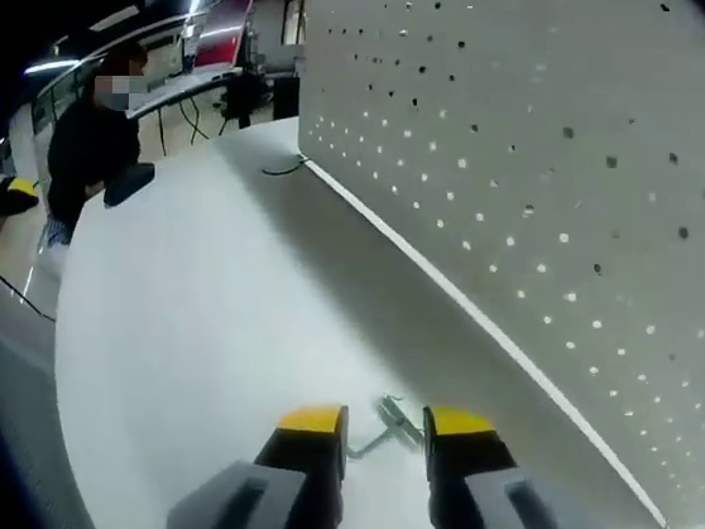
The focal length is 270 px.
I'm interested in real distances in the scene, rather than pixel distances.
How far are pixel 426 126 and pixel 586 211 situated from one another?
0.12 m

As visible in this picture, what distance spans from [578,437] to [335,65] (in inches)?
15.35

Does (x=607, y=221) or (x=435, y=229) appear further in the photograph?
(x=435, y=229)

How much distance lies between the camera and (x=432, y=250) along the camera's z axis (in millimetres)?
207

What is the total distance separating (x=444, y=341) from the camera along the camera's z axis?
7.01 inches

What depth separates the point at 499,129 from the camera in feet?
0.39

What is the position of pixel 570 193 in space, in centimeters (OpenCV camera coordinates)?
(10.8, -3.8, 9.8)

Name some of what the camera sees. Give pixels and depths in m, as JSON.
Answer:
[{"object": "small metal hook assembly", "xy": [389, 427], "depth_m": 0.136}, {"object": "perforated mounting plate", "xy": [570, 160], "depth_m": 0.091}, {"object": "white table", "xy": [190, 350], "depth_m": 0.159}]

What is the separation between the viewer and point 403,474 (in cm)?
11.6

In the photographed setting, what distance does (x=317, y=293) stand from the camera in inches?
7.90

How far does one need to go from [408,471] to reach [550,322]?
5.03 inches

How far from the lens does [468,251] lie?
17.6 cm

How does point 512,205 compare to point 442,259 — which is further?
point 442,259

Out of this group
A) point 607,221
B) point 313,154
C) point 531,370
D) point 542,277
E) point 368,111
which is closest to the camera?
point 607,221

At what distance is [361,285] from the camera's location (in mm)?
208

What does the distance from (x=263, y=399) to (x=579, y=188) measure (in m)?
0.21

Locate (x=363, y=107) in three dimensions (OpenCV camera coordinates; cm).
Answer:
(0.6, -13.6, 20.4)

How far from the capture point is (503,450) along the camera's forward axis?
0.06 m
